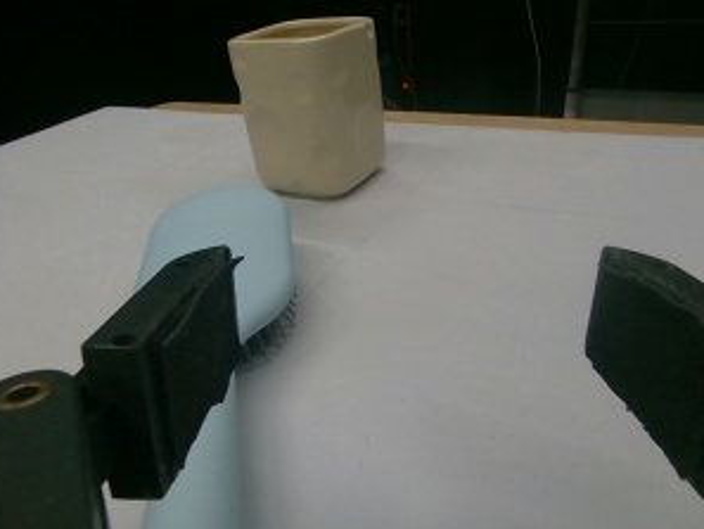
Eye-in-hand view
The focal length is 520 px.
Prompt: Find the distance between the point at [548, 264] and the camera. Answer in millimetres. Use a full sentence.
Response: Along the camera's viewing axis, the point at [548, 264] is 265 millimetres out.

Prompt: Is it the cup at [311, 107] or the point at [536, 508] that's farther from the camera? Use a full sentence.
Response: Depth comparison of the cup at [311, 107] and the point at [536, 508]: the farther is the cup at [311, 107].

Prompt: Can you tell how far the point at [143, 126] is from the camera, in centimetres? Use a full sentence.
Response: In camera coordinates, the point at [143, 126] has a depth of 58.7 centimetres.

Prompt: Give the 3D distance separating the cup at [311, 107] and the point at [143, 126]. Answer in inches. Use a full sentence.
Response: Taking depth into account, the cup at [311, 107] and the point at [143, 126] are 13.4 inches apart.

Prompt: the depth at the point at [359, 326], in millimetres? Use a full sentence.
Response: The range from the camera to the point at [359, 326] is 242 millimetres.

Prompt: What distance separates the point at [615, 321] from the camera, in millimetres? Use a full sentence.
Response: From where the picture was taken, the point at [615, 321] is about 93 millimetres away.

